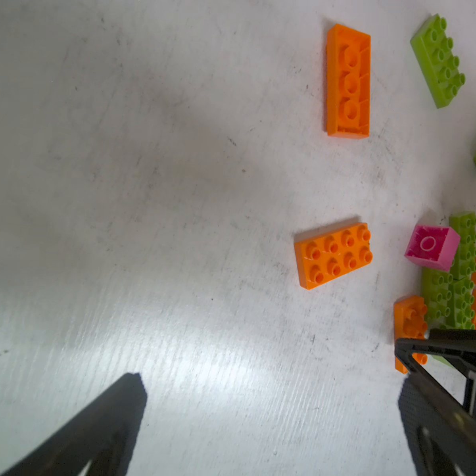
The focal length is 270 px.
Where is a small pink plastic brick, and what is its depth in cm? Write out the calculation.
Location: (431, 250)
Edge pixels: (425, 266), (439, 227)
Size in the image = sqrt((439 - 425)**2 + (266 - 227)**2) = 41 px
Actual size ~ 3.5 cm
Depth = focal length * actual size / size in the image = 270 * 3.5 / 41 = 23.0 cm
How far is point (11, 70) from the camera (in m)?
0.113
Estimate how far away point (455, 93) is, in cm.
23.9
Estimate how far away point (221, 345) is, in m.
0.169
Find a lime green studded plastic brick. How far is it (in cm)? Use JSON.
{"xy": [431, 45], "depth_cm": 22.0}
